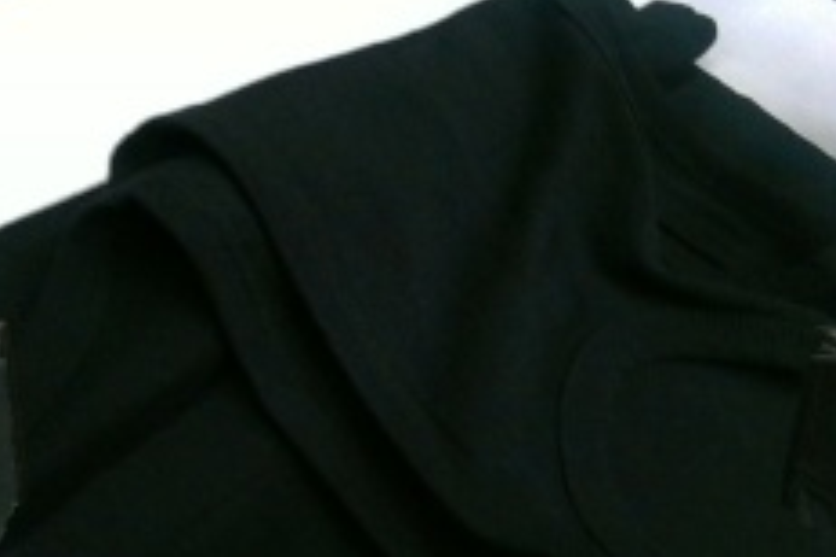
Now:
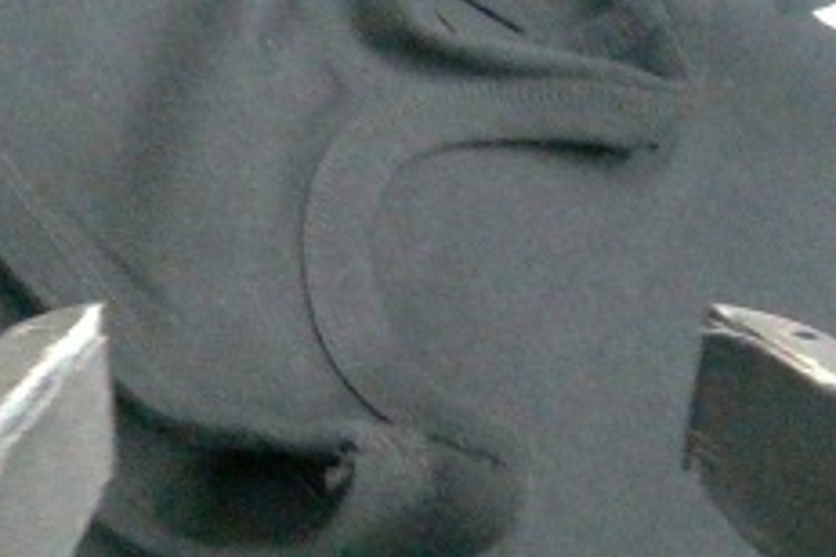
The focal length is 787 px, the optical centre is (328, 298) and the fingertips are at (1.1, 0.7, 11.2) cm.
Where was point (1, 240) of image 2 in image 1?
[373, 401]
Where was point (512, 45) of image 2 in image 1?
[716, 285]
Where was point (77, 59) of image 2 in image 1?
[413, 275]
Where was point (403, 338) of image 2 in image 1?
[631, 504]
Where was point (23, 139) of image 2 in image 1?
[383, 330]
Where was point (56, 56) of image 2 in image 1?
[401, 272]
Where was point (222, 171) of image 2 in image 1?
[506, 365]
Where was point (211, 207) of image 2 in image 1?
[499, 391]
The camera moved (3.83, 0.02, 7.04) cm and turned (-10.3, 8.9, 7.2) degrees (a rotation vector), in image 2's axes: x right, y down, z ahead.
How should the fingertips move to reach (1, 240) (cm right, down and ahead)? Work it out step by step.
Same point in image 1: (373, 401)
Lens distortion: small
With the camera's turn undone = (373, 401) rotated by (10.3, -8.9, -7.2) degrees = (254, 260)
Shift in x = 254 - 1 = 253 px
Pixels from centre = 254 - 328 = -74 px
Depth = (focal length * move right - pixels from centre * move ahead) / shift = (787 * 3.83 - (-74) * 7.04) / 253 = (3014.21 - (-520.96)) / 253 = 3535.17 / 253 = 14.0 cm
Right of the camera = (x - centre x) * depth / focal length = (1 - 328) * 14.0 / 787 = -5.8 cm
Down from the camera = (y - centre y) * depth / focal length = (240 - 298) * 14.0 / 787 = -1.0 cm
From the fingertips = (right, down, depth) - fingertips = (-5.8, -1.0, 14.0) - (1.1, 0.7, 11.2) = (-6.9, -1.7, 2.8) cm
Between the fingers? no
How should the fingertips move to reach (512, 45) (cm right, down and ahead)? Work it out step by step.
Same point in image 1: (716, 285)
Lens distortion: small
With the camera's turn undone = (716, 285) rotated by (10.3, -8.9, -7.2) degrees = (568, 107)
Shift in y = 107 - 45 = 62 px
Pixels from centre = 107 - 298 = -191 px
Depth = (focal length * move down - pixels from centre * move ahead) / shift = (787 * 0.02 - (-191) * 7.04) / 62 = (15.74 - (-1344.64)) / 62 = 1360.38 / 62 = 21.9 cm
Right of the camera = (x - centre x) * depth / focal length = (512 - 328) * 21.9 / 787 = 5.1 cm
Down from the camera = (y - centre y) * depth / focal length = (45 - 298) * 21.9 / 787 = -7.0 cm
From the fingertips = (right, down, depth) - fingertips = (5.1, -7.0, 21.9) - (1.1, 0.7, 11.2) = (4.0, -7.7, 10.7) cm
Between the fingers? no
